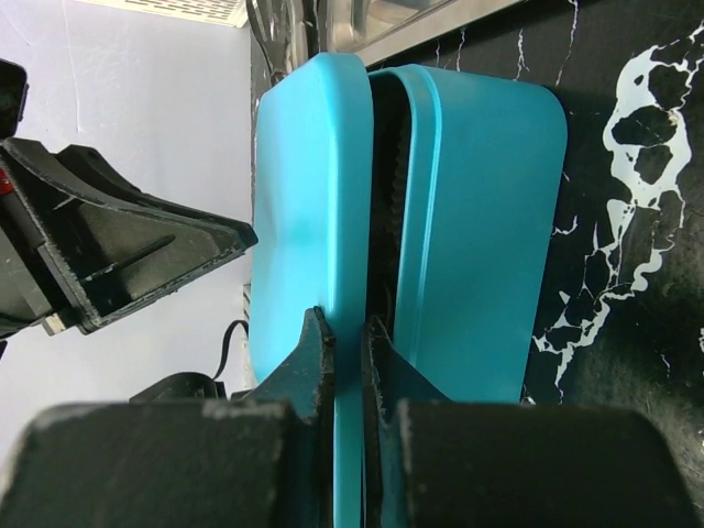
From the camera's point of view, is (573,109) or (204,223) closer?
(573,109)

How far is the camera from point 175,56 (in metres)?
0.578

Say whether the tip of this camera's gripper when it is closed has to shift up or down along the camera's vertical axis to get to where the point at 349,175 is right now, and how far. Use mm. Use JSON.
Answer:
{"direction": "up", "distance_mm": 44}

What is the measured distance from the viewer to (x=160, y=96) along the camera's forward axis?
58.4 cm

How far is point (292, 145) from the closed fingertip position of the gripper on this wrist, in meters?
0.077

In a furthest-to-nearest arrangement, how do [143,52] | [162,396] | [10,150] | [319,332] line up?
[143,52], [162,396], [10,150], [319,332]

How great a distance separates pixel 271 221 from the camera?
237 mm

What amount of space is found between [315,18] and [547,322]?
28.2 cm

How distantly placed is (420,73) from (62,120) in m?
0.595

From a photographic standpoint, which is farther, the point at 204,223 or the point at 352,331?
the point at 204,223

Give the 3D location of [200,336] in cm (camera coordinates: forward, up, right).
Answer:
(69.4, -10.9, -25.1)

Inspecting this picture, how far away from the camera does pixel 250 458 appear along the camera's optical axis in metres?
0.040

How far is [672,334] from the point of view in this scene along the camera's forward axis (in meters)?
0.117

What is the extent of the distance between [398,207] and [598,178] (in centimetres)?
6.4

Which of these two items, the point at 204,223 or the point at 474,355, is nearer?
the point at 474,355

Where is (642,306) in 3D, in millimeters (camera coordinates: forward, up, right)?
(124, -11, 83)

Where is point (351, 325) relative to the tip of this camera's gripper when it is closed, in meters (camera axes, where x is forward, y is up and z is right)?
(-0.022, 0.003, 0.000)

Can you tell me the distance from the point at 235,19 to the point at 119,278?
48.0 centimetres

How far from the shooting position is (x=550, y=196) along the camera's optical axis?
0.470 ft

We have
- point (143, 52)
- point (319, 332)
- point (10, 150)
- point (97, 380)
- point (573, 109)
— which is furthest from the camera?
point (97, 380)

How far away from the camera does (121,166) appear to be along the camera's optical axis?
0.587 metres

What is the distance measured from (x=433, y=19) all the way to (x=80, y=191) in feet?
0.608

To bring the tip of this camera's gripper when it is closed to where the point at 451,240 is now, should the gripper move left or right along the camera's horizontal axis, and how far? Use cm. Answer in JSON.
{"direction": "right", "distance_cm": 3.1}

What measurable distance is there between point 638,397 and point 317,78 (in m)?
0.133

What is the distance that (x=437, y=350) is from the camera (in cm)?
14.1

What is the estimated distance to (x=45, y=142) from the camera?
546 millimetres

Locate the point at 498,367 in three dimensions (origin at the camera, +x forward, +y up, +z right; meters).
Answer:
(0.156, -0.036, 0.052)
